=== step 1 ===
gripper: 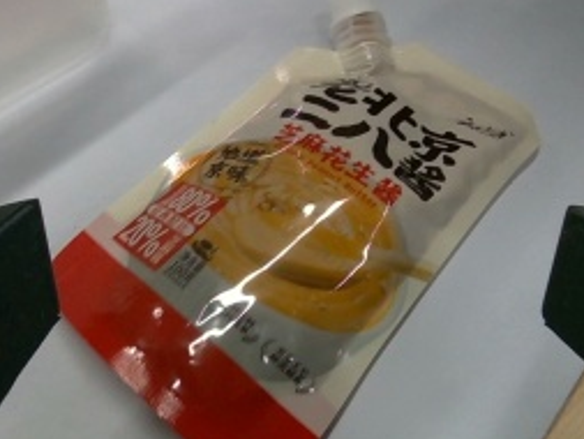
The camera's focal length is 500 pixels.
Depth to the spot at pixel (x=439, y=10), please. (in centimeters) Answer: 22.9cm
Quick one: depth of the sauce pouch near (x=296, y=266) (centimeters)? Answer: 13.7cm
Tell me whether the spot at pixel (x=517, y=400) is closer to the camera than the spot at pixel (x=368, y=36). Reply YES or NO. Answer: YES
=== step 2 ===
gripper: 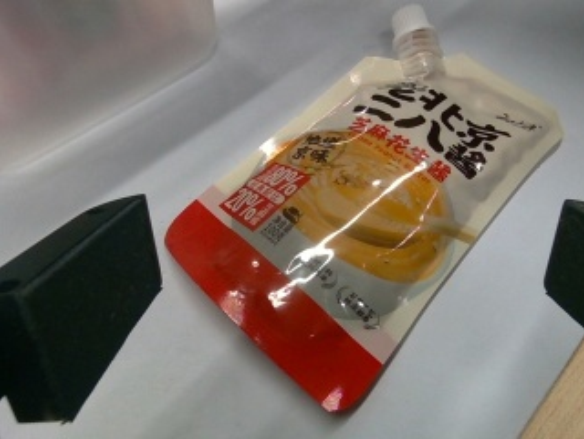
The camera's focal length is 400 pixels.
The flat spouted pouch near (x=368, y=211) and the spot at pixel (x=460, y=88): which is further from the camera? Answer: The spot at pixel (x=460, y=88)
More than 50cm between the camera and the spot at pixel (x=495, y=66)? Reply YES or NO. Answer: NO
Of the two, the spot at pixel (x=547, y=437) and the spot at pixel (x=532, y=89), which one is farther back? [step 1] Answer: The spot at pixel (x=532, y=89)
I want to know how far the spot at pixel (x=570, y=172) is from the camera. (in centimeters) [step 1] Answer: 18.4cm
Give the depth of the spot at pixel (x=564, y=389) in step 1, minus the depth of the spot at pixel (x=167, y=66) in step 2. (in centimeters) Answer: -5.4cm
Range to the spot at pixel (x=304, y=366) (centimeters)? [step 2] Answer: 12.1cm
